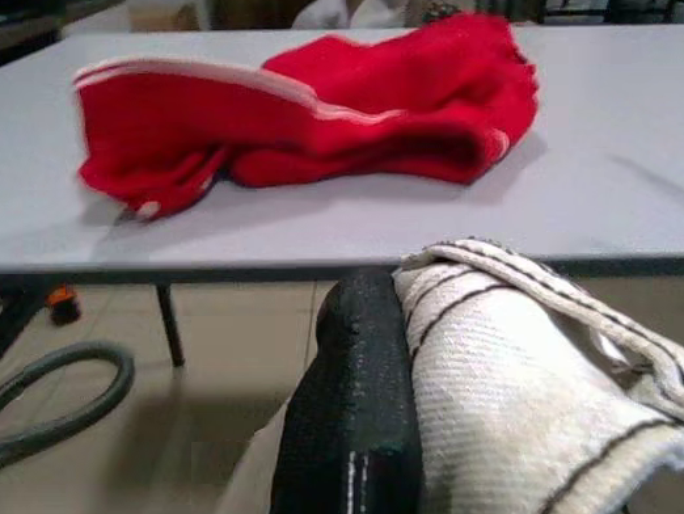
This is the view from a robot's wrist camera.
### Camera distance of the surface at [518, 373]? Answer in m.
0.062

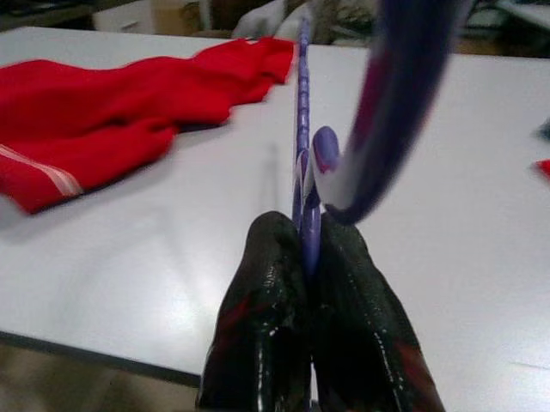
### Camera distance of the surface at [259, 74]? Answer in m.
0.489

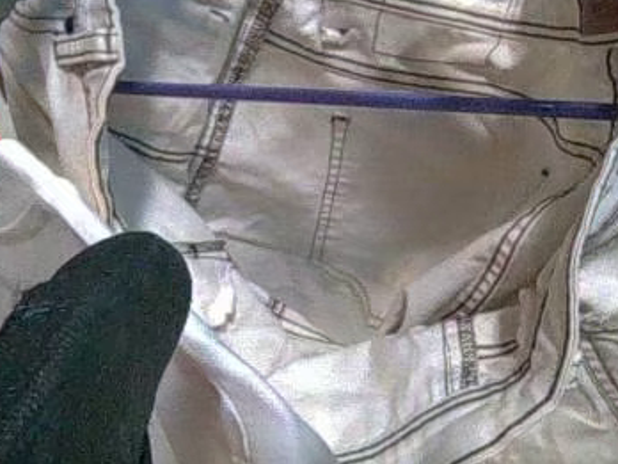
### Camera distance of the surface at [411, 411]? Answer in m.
0.296

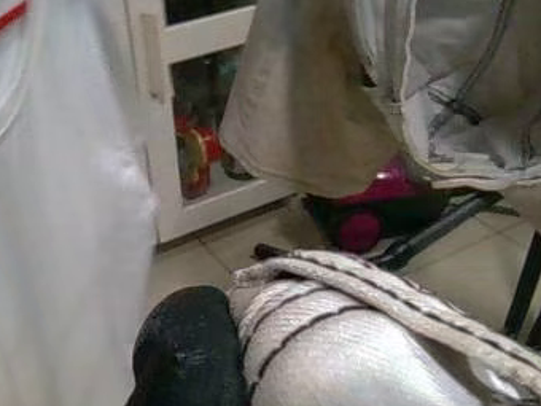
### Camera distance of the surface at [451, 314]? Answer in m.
0.075

